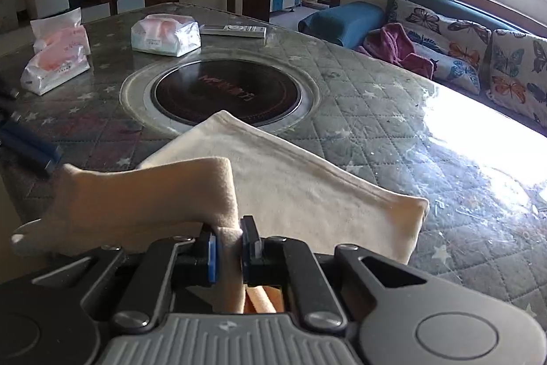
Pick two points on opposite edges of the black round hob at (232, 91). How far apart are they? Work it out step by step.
Physical size ≈ 23.9 cm
Endpoints: (152, 90), (300, 93)
Size in pixels = √((300 − 152)² + (93 − 90)²) = 148 px
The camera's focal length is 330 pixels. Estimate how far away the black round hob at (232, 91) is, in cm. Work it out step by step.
Depth = focal length × physical size / size in pixels = 330 × 23.9 / 148 = 53.3 cm
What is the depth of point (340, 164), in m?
0.368
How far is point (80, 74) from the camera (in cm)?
57.3
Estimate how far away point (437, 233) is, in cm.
27.8
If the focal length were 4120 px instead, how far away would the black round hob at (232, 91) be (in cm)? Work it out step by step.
Depth = focal length × physical size / size in pixels = 4120 × 23.9 / 148 = 665.3 cm
